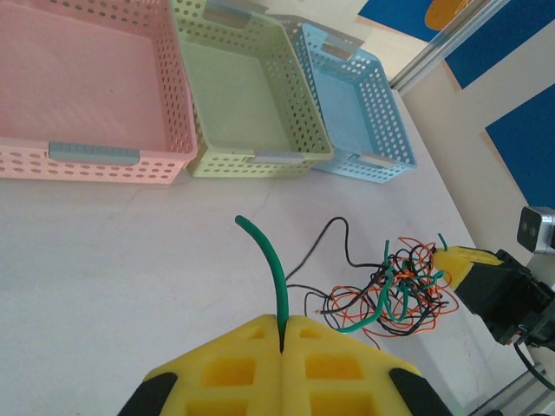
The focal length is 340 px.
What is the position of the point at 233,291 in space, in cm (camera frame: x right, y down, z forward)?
(-5.6, 10.5, 42.7)

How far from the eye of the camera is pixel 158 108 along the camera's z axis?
487 millimetres

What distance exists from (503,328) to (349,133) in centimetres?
46.9

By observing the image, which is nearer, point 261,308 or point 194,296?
point 194,296

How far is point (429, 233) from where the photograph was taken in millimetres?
692

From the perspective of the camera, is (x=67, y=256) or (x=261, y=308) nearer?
(x=67, y=256)

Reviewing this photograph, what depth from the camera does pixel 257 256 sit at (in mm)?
466

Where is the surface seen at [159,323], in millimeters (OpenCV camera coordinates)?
(-128, 126, 368)

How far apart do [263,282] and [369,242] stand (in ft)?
0.754

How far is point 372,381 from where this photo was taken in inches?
2.37

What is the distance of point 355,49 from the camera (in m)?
0.713

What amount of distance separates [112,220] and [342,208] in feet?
1.197

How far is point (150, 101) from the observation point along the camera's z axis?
19.12 inches

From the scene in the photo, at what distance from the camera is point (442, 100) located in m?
0.845

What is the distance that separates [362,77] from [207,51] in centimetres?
35.7

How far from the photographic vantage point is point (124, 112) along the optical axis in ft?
1.498

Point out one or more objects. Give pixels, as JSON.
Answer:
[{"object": "green wire", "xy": [270, 264]}]

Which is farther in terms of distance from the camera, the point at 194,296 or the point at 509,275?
the point at 194,296
